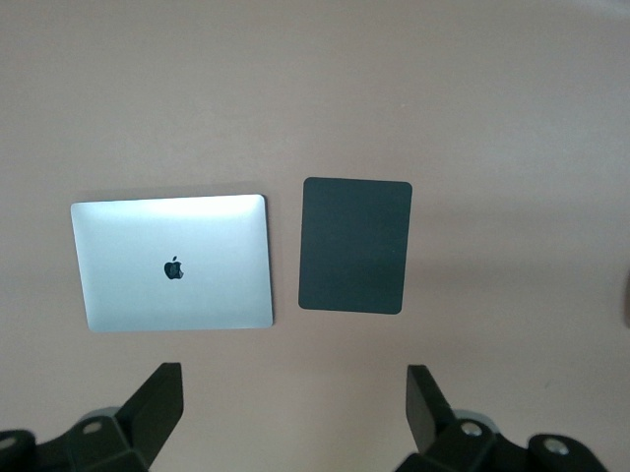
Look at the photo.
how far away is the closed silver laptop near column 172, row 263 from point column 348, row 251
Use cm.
27.6 centimetres
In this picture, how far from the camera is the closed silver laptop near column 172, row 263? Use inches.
23.5 inches
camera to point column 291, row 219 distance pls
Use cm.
59.0 centimetres
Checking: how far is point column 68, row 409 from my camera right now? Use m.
0.649 metres
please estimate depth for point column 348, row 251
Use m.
0.593 metres
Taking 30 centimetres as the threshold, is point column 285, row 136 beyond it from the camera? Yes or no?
yes
